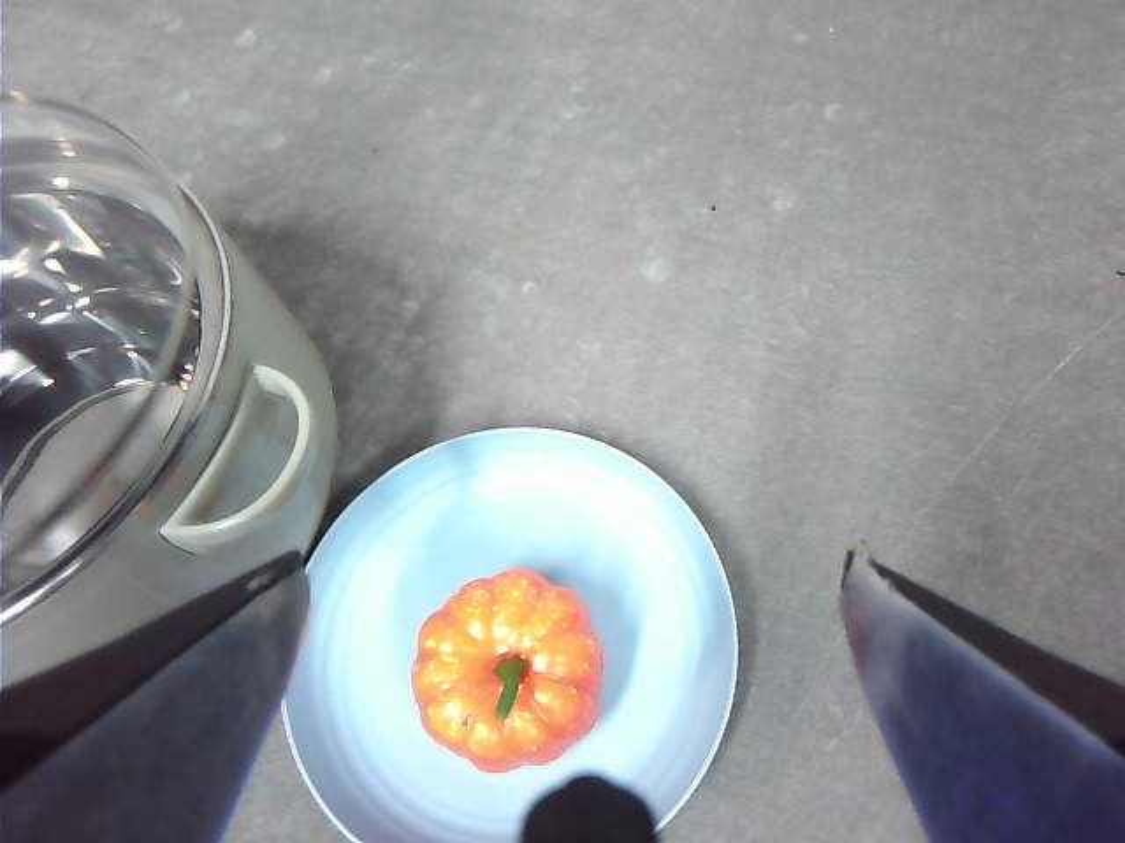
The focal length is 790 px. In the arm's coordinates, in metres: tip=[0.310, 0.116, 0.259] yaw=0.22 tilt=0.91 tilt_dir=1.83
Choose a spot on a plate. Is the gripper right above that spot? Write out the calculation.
Plate: at (489, 501)
Going straight down, the gripper lands at: (600, 769)
Gap right in the picture ≈ -0.054 m
Gap up in the picture ≈ 0.123 m
Picture right, in the arm's axes = (cos(yaw), sin(yaw)) = (cos(0.22), sin(0.22)) = (0.976, 0.218)
Picture up, in the arm's axes = (-sin(yaw), cos(yaw)) = (-0.218, 0.976)
Move = gap right * picture right + gap up * picture up = -0.054 * (0.976, 0.218) + 0.123 * (-0.218, 0.976) = (-0.080, 0.108) m
New position = tip + move = (0.310, 0.116) + (-0.080, 0.108) = (0.230, 0.224) m
Length of the move = sqrt((-0.080)^2 + 0.108^2) = 0.134 m
Lined up (within 0.02 m)? 0.134 >= 0.02, so no
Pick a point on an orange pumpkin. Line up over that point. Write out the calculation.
Orange pumpkin: at (510, 654)
Going straight down, the gripper lands at: (600, 769)
Gap right in the picture ≈ -0.033 m
Gap up in the picture ≈ 0.034 m
Picture right, in the arm's axes = (cos(yaw), sin(yaw)) = (cos(0.22), sin(0.22)) = (0.976, 0.218)
Picture up, in the arm's axes = (-sin(yaw), cos(yaw)) = (-0.218, 0.976)
Move = gap right * picture right + gap up * picture up = -0.033 * (0.976, 0.218) + 0.034 * (-0.218, 0.976) = (-0.040, 0.026) m
New position = tip + move = (0.310, 0.116) + (-0.040, 0.026) = (0.270, 0.142) m
Length of the move = sqrt((-0.040)^2 + 0.026^2) = 0.048 m
Already lined up (within 0.02 m)? 0.048 >= 0.02, so no
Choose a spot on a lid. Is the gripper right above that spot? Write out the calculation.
Lid: at (99, 290)
Going straight down, the gripper lands at: (600, 769)
Gap right in the picture ≈ -0.242 m
Gap up in the picture ≈ 0.209 m
Picture right, in the arm's axes = (cos(yaw), sin(yaw)) = (cos(0.22), sin(0.22)) = (0.976, 0.218)
Picture up, in the arm's axes = (-sin(yaw), cos(yaw)) = (-0.218, 0.976)
Move = gap right * picture right + gap up * picture up = -0.242 * (0.976, 0.218) + 0.209 * (-0.218, 0.976) = (-0.282, 0.151) m
New position = tip + move = (0.310, 0.116) + (-0.282, 0.151) = (0.028, 0.267) m
Length of the move = sqrt((-0.282)^2 + 0.151^2) = 0.320 m
Lined up (within 0.02 m)? 0.320 >= 0.02, so no
